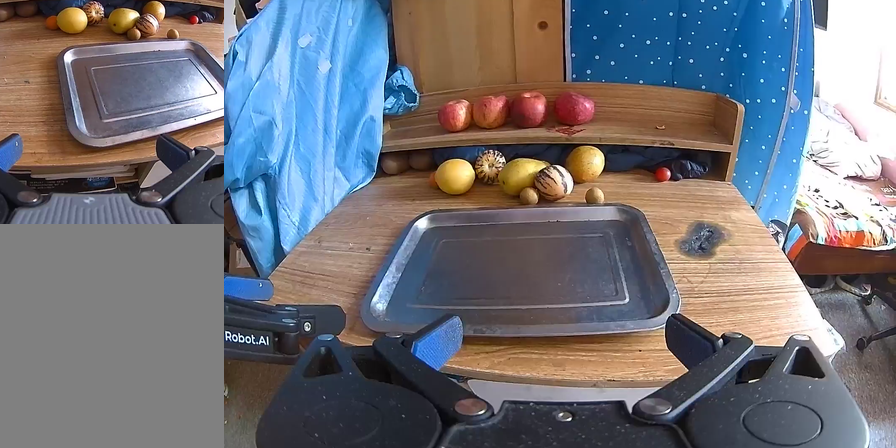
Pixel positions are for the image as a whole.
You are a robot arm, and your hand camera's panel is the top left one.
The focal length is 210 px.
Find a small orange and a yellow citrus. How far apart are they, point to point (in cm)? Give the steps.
Small orange: pixel (52, 22), depth ≈ 42.8 cm
Yellow citrus: pixel (72, 20), depth ≈ 40.1 cm
Gap across the image ≈ 4.7 cm
Depth gap = 42.8 - 40.1 = 2.7 cm
Total distance = sqrt(gap across the image^2 + depth gap^2) = sqrt(4.7^2 + 2.7^2) = 5.4 cm
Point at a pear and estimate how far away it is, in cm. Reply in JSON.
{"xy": [123, 20], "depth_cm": 40.4}
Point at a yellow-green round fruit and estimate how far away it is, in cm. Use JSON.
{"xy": [154, 10], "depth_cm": 44.8}
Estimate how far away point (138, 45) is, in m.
0.39
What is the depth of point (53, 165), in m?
0.22
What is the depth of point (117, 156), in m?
0.23
